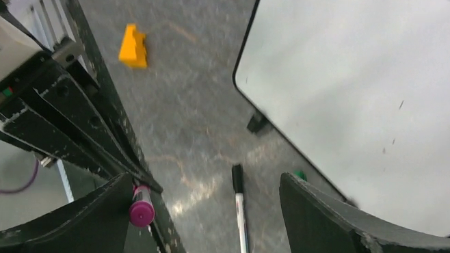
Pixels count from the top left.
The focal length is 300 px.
The gap between the jaw tips and the orange half-round block at x=133, y=52 is about 0.404m.
The side of the gripper that the whiteboard at x=369, y=66 is on is the right.
The lateral offset of the pink marker at x=141, y=211 from the gripper fingertips is 0.028m to the left.
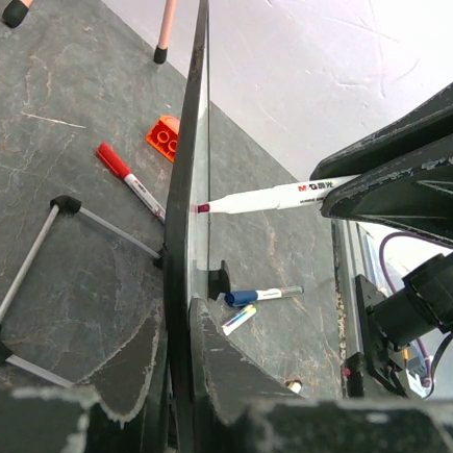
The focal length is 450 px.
The gap between the jaw tips and the marker at x=107, y=155 is about 0.316m.
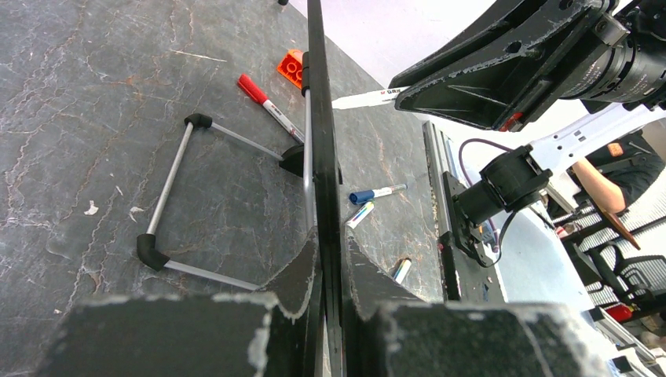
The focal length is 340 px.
The gap between the jaw tips and the marker at x=246, y=84 is about 0.299m.
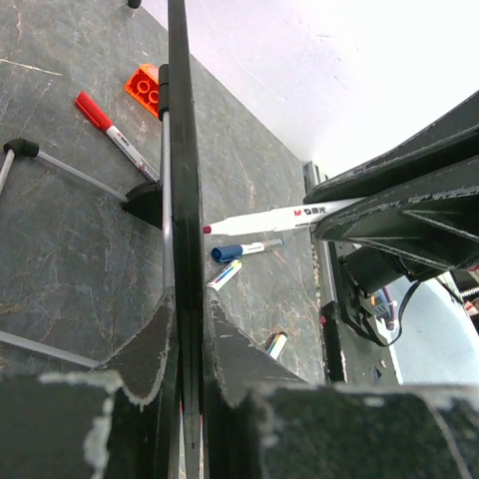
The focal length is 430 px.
The gap between the jaw tips and the marker at x=99, y=119 is about 0.292m.
